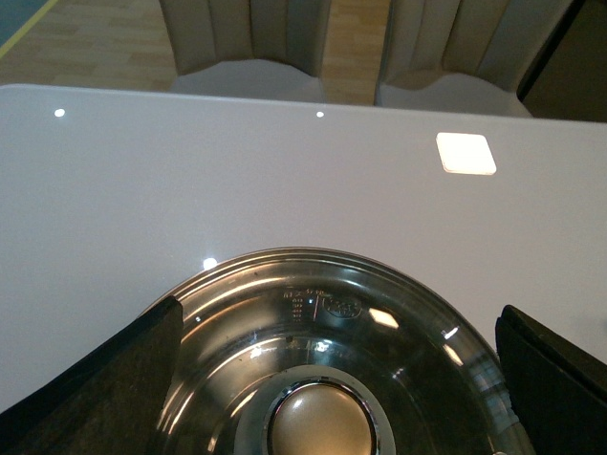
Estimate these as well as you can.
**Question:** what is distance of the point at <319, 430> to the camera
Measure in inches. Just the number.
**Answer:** 5.8

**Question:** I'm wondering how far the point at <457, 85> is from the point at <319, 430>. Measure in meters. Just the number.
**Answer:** 1.261

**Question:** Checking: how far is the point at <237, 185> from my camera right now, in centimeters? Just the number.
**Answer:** 49.9

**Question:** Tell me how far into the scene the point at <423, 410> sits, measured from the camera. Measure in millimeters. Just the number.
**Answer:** 263

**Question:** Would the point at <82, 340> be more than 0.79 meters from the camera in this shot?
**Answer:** No.

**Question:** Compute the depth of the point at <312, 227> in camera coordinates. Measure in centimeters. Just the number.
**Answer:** 46.4

